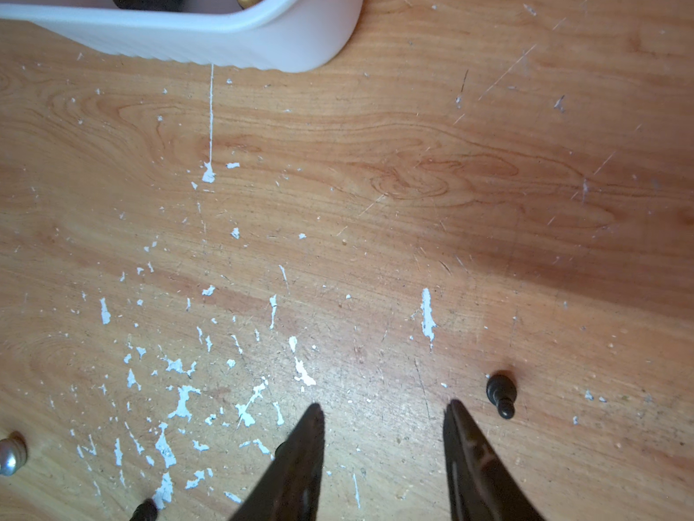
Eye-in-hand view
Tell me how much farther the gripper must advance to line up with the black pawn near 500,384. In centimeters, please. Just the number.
5.2
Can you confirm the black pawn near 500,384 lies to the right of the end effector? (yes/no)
yes
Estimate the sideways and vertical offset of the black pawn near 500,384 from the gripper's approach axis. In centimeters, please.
right 6.1, then down 4.6
